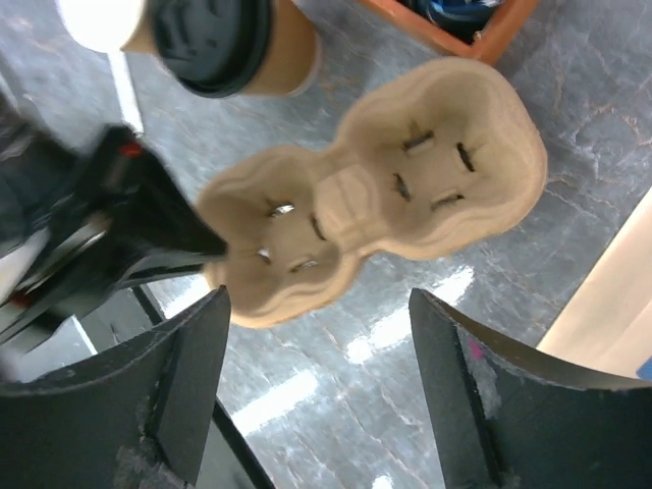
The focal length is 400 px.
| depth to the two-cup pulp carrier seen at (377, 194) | 9.1 inches |
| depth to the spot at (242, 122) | 13.9 inches |
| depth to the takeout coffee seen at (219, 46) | 8.9 inches |
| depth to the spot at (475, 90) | 8.6 inches |
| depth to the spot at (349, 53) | 11.9 inches |
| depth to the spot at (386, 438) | 13.7 inches |
